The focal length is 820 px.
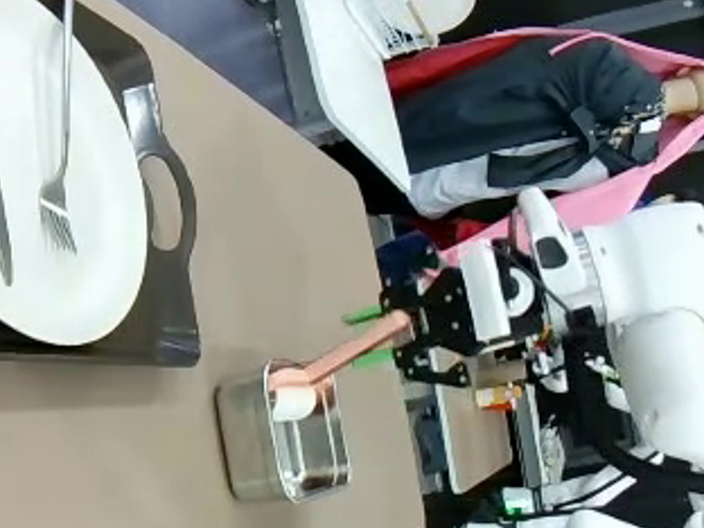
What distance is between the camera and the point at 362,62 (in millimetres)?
1734

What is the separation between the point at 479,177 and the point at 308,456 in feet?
4.832

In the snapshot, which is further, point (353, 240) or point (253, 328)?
point (353, 240)

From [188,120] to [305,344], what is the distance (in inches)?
11.72

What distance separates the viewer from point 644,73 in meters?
2.046

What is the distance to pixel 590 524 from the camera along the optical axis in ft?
6.904

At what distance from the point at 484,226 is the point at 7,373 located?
6.314 ft

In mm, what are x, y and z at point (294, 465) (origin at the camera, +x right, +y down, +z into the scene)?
(-57, 204, 814)

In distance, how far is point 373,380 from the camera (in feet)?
3.833

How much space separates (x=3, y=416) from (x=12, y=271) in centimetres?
8.7

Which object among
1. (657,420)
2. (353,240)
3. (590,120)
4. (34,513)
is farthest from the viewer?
(590,120)

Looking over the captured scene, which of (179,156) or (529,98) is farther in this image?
(529,98)

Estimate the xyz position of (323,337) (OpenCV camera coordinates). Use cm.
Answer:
(-3.4, 8.9, 100.4)

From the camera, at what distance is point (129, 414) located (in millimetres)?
566

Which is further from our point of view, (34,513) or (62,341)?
(62,341)

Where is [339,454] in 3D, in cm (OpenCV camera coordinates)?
(-1.1, 19.4, 82.4)

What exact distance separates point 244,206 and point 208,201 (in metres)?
0.091

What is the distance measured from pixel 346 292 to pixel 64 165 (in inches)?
25.38

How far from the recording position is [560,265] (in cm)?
66.5

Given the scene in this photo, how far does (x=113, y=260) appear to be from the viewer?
56.6 cm

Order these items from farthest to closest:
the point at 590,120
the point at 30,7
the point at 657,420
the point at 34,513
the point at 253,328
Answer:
the point at 590,120 > the point at 253,328 > the point at 657,420 > the point at 30,7 > the point at 34,513

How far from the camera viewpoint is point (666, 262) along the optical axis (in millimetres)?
672

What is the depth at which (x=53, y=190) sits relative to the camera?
52.5 cm
